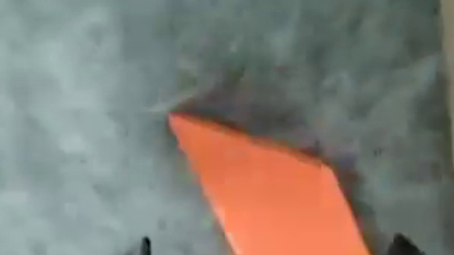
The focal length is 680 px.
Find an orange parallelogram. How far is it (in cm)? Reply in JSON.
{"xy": [279, 205], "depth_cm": 13.7}
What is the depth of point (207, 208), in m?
0.147
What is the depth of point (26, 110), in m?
0.138
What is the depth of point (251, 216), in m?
0.137
